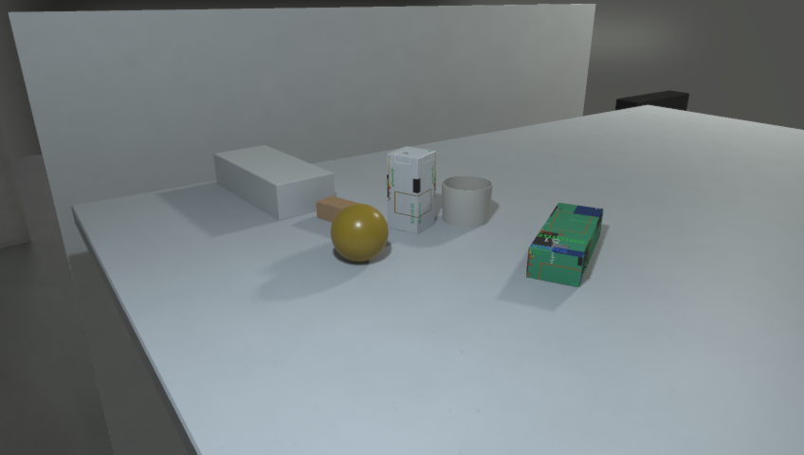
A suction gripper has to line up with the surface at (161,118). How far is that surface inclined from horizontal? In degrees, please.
90°
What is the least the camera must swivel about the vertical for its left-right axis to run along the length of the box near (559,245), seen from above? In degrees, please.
65°
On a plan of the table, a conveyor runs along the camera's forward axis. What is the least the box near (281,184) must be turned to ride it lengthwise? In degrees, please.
39°
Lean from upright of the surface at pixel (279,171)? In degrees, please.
90°
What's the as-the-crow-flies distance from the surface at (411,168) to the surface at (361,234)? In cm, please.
13 cm
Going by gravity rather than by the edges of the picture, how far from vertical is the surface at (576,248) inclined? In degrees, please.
90°
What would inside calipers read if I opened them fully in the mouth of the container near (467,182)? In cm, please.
7 cm
